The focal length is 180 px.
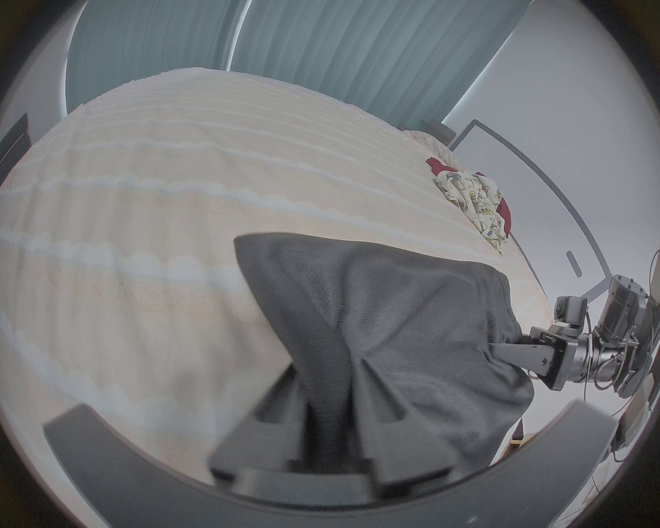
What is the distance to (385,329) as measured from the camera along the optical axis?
0.130 m

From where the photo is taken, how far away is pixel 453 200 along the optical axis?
0.411m

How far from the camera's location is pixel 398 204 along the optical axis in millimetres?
246

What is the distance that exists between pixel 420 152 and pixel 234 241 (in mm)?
946

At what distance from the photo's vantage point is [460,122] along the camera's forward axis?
103.7 centimetres

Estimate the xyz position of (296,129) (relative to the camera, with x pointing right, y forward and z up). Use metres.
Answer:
(-0.056, 0.265, 0.235)

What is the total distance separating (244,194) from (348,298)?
0.397 feet

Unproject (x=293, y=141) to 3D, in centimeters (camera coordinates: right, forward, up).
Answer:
(-5.1, 23.0, 18.1)

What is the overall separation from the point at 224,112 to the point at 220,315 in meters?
0.339

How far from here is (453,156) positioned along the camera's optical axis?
829mm

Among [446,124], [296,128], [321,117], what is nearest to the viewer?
[296,128]

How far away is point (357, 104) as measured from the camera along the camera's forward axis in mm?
1081

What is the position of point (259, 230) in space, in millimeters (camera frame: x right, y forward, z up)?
(-51, 125, 25)

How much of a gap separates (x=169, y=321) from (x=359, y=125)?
668 millimetres

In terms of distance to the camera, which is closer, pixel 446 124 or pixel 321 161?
pixel 321 161

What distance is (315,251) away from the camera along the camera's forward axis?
13.6 centimetres

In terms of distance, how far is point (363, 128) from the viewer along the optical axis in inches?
19.40

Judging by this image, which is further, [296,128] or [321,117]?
[321,117]

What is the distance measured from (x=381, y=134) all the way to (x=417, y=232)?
21.80 inches

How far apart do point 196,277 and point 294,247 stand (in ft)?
0.225

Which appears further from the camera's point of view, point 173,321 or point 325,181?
point 325,181

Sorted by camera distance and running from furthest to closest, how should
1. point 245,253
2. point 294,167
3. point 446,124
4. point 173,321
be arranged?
point 446,124
point 294,167
point 245,253
point 173,321

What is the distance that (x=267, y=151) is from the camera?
0.622 feet
